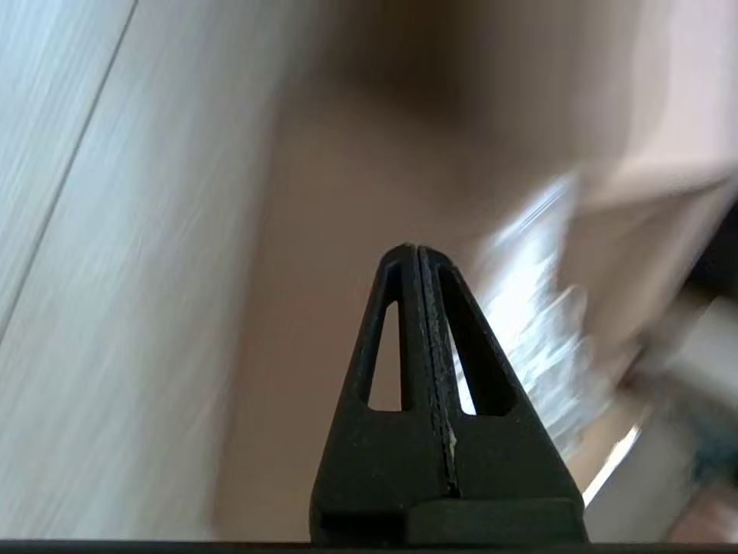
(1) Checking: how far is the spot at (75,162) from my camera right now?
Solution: Roughly 6.7 inches from the viewpoint.
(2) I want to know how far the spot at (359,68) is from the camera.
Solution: Approximately 9.3 inches.
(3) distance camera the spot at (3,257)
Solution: Approximately 6.6 inches.
